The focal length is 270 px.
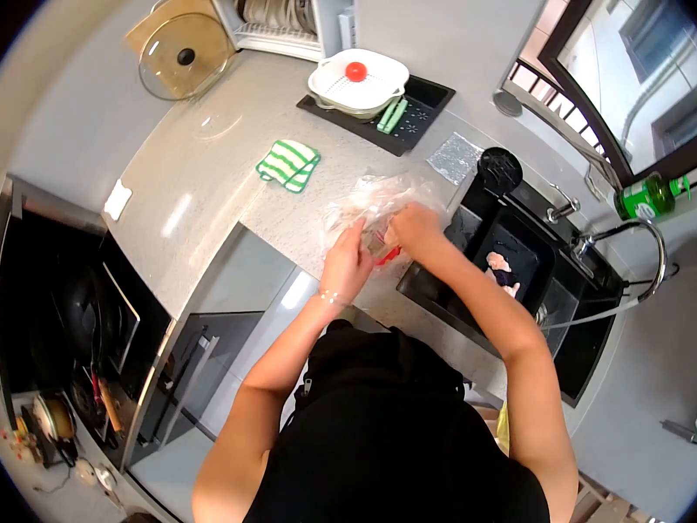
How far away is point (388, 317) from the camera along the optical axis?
0.564 m

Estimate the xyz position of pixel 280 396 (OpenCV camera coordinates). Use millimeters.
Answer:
(-105, 204, 363)

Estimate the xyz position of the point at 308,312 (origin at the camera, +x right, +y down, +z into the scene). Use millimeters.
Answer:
(-60, 75, 392)

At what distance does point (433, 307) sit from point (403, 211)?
0.819 ft

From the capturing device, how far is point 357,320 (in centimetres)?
134.9

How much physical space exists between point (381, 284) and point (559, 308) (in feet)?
2.357

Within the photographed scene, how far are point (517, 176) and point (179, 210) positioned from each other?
36.01 inches

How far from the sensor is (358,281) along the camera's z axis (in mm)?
399

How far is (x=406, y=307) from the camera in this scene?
1.862 feet

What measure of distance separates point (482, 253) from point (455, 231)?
0.135m

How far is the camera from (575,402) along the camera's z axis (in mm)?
493

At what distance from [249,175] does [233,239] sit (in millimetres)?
171

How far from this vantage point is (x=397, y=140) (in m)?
0.629

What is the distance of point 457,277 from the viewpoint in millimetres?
362

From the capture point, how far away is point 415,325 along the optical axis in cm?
55.2

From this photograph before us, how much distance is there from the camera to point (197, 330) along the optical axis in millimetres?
769

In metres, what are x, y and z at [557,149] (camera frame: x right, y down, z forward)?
(0.535, -0.291, 0.489)
